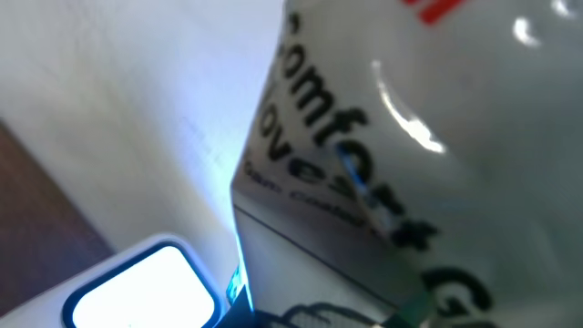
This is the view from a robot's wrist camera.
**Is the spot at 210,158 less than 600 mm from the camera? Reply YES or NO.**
YES

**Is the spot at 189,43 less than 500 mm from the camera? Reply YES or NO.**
YES

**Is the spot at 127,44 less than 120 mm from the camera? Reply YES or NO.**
NO

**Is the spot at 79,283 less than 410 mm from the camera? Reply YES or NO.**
YES

